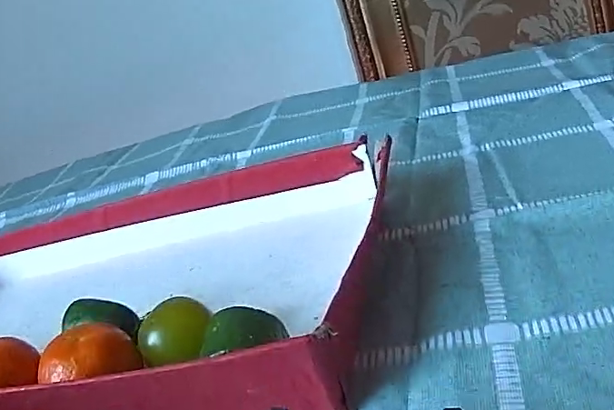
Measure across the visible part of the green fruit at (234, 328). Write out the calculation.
Actual size ≈ 2.8 cm
Edge pixels: (204, 335), (278, 318)
Size in the image = √((278 − 204)² + (335 − 318)²) = 76 px
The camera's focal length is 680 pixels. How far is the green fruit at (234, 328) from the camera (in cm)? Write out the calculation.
Distance from the camera = focal length × actual size ÷ size in the image = 680 × 2.8 ÷ 76 = 25.1 cm
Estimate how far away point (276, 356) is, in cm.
21.6
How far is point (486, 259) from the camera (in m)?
0.303
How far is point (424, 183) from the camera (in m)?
0.403
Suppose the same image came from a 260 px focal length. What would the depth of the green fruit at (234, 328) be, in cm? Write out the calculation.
Distance from the camera = focal length × actual size ÷ size in the image = 260 × 2.8 ÷ 76 = 9.6 cm
